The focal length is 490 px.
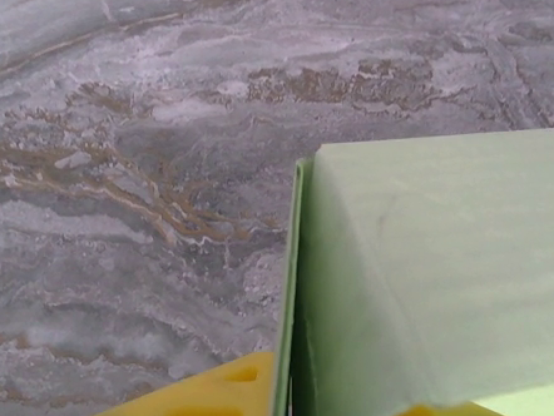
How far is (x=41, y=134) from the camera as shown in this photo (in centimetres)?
24.3

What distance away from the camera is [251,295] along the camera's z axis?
21.6cm

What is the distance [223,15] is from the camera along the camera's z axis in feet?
1.01

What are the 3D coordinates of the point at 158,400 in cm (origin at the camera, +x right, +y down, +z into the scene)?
(-1.7, 2.7, 7.1)

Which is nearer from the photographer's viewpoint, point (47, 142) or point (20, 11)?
point (47, 142)

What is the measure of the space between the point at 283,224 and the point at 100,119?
109mm

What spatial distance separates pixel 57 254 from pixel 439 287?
0.649 feet

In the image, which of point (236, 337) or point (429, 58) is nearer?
point (236, 337)

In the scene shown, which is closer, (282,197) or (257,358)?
(257,358)

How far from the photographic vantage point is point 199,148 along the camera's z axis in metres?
0.25

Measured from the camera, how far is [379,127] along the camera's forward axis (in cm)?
27.7

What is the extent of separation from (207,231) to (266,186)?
39 millimetres

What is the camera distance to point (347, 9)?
0.33 m

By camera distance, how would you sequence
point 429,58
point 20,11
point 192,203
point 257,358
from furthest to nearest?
point 429,58 → point 20,11 → point 192,203 → point 257,358

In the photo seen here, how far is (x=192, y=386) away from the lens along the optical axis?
0.247 ft

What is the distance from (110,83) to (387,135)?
0.15 metres

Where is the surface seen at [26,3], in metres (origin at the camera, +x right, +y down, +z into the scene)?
(-0.148, -0.122, 0.289)

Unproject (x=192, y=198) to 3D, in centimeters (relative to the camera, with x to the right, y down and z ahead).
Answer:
(-4.0, -0.5, 23.7)

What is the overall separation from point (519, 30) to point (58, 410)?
0.36m

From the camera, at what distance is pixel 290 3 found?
32.4 cm

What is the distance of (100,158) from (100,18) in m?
0.10

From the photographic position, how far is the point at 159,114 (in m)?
0.26

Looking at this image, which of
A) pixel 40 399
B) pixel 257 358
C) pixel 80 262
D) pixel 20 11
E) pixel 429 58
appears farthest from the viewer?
pixel 429 58
